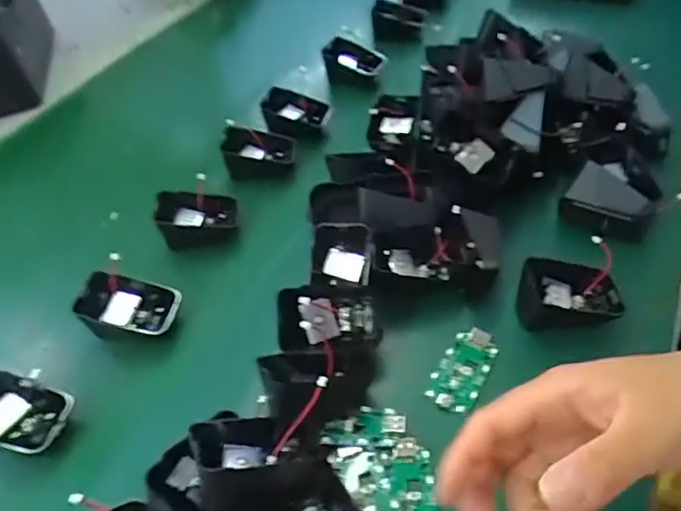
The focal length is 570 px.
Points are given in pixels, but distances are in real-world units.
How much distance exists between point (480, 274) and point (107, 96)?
0.750 metres

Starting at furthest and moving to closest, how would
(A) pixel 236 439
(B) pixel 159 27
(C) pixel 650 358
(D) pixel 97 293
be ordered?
1. (B) pixel 159 27
2. (D) pixel 97 293
3. (A) pixel 236 439
4. (C) pixel 650 358

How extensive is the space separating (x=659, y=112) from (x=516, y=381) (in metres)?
0.326

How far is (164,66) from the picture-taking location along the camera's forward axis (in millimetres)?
942

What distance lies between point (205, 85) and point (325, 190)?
1.974 feet

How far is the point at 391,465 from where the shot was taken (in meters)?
0.339

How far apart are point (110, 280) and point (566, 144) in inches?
16.09

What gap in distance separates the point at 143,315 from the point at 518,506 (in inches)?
11.53

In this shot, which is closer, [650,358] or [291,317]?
[650,358]

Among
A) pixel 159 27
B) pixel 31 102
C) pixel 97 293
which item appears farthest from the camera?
pixel 159 27

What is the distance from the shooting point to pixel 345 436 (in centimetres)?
34.9

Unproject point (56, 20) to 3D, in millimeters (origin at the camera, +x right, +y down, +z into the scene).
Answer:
(-490, -405, 977)

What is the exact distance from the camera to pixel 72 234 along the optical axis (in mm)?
919

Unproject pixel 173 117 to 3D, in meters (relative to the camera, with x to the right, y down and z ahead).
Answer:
(-0.289, -0.239, 0.981)

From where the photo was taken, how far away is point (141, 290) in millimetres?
440

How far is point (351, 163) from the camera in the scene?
0.486 m

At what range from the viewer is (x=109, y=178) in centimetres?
93.9

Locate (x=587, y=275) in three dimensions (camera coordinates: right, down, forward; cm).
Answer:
(17.9, 1.4, 41.0)

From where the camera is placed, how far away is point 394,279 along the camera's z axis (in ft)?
1.306

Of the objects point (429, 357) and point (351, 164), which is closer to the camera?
point (429, 357)

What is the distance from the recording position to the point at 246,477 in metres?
0.290

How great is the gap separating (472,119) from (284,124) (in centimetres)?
20.2
